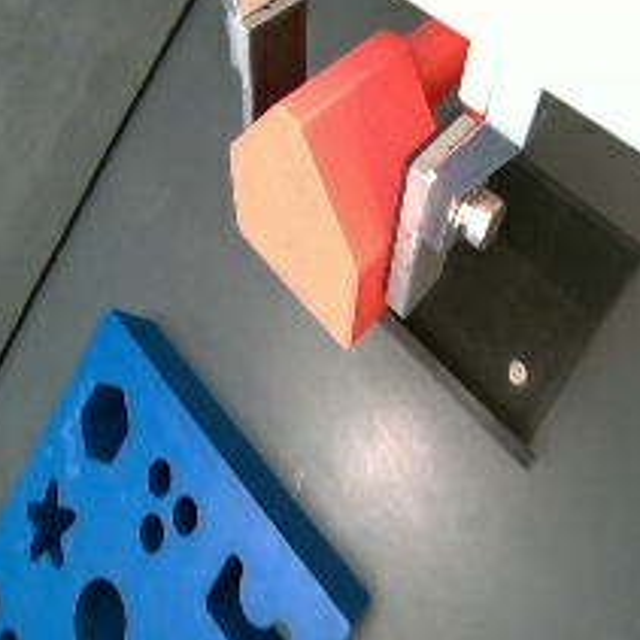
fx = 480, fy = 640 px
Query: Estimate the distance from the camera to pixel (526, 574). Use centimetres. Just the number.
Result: 27.9
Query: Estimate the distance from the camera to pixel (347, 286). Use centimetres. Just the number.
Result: 12.8
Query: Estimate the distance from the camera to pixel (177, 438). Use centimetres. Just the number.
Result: 30.5
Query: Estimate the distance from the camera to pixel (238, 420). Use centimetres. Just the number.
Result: 34.8
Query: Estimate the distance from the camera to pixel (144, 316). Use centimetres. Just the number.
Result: 38.6
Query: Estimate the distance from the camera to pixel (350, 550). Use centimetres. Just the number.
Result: 31.3
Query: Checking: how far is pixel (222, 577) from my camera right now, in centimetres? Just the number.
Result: 29.7
